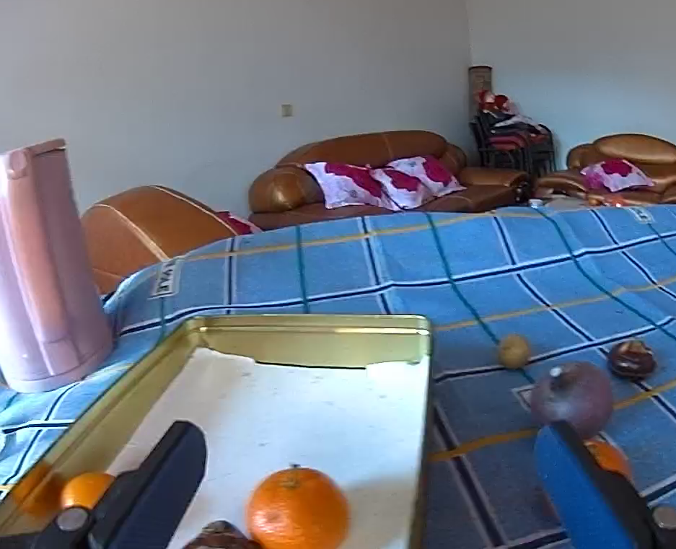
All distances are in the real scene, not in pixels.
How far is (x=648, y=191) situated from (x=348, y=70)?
8.325 ft

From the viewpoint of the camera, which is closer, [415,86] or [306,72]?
[306,72]

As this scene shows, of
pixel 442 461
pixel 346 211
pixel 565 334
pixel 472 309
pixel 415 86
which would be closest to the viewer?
pixel 442 461

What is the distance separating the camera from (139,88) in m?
2.201

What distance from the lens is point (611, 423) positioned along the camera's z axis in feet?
0.745

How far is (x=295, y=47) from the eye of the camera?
2.855 m

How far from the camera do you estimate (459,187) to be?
320.5 cm

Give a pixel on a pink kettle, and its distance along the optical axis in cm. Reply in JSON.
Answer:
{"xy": [27, 266], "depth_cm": 28.2}

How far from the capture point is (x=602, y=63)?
3321mm

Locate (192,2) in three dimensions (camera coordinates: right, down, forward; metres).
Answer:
(-0.930, -1.704, 2.270)

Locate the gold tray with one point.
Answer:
[416, 431]

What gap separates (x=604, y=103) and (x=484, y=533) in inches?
175.53

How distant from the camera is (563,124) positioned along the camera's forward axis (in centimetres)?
379.9

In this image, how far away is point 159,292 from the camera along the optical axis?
1.502 ft

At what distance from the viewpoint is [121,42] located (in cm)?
204.8

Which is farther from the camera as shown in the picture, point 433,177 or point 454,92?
point 454,92

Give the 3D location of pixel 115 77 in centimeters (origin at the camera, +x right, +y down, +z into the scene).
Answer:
(-126.5, -112.2, 208.3)

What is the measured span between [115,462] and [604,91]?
14.918 ft

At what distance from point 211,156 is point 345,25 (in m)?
1.554
